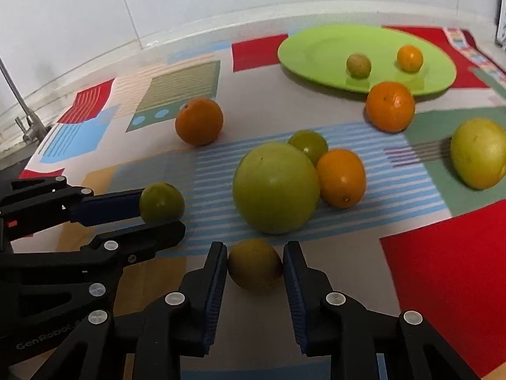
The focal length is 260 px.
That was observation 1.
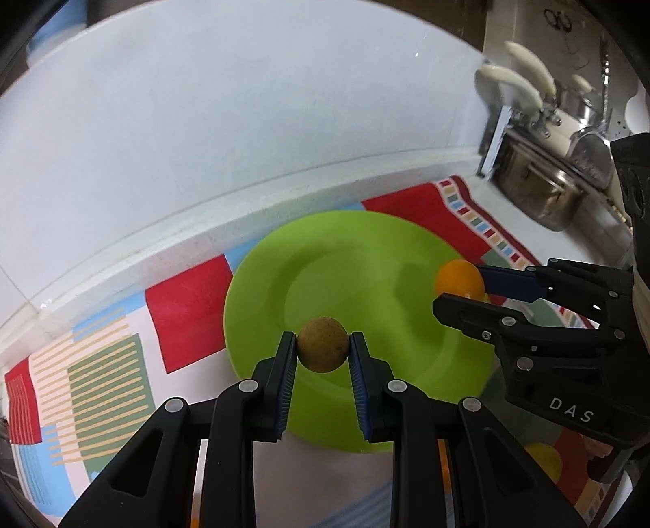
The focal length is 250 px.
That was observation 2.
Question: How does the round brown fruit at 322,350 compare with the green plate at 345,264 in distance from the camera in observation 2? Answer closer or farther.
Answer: Closer

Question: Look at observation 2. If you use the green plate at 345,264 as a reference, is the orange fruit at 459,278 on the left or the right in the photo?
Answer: Right

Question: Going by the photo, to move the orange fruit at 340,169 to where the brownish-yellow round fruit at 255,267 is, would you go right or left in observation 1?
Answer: Left

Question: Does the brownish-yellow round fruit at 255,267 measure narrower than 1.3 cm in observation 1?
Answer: No

